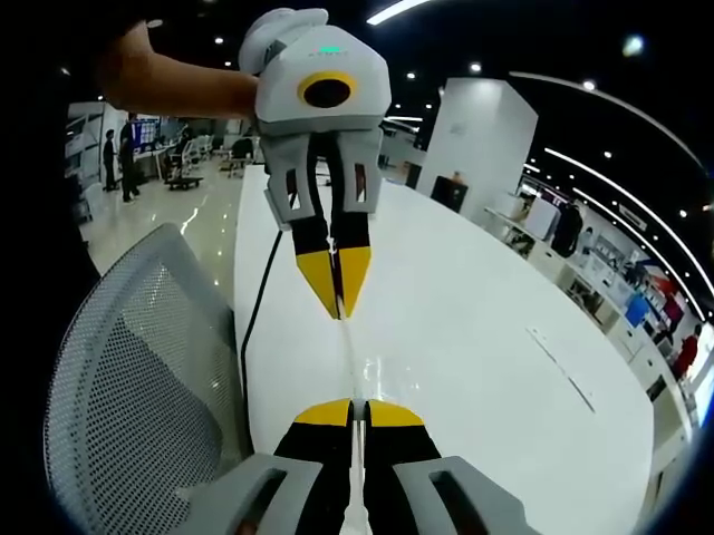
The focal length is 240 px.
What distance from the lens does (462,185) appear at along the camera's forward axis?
7.303ft

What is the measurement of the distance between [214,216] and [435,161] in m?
2.87

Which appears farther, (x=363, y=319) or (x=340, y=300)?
(x=363, y=319)

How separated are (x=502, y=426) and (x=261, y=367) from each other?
335 millimetres

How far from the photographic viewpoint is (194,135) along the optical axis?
3.71m

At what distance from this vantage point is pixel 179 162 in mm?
3540

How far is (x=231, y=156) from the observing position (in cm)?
409.3

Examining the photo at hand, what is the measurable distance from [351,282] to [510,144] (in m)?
3.08

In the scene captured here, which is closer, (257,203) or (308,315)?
(308,315)

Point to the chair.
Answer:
[134, 378]

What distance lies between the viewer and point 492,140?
198.3 cm

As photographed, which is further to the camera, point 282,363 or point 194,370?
point 282,363

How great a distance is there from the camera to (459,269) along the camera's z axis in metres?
0.63

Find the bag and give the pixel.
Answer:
(348, 357)

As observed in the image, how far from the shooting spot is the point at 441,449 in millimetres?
212

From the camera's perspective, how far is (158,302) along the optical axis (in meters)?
0.20

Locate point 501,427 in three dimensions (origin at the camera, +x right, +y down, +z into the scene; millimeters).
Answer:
(202, 198, 241)

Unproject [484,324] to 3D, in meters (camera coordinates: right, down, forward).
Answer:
(0.264, 0.079, 0.435)

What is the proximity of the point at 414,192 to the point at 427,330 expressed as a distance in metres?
1.47

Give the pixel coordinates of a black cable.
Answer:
(252,322)
